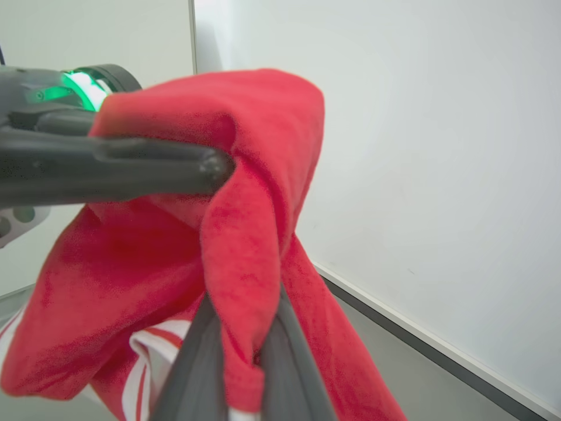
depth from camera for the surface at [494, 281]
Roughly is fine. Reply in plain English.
Estimated at 544 millimetres.
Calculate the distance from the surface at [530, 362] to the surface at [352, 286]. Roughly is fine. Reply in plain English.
My estimate is 396 millimetres.
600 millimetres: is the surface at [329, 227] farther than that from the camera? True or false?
True.
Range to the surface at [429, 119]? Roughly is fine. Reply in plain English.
About 564 millimetres.
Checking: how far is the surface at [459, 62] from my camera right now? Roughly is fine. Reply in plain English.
It's roughly 507 millimetres from the lens.
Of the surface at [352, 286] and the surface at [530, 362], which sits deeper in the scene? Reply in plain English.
The surface at [352, 286] is further.
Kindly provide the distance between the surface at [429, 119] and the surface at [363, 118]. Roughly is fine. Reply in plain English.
Around 142 millimetres.
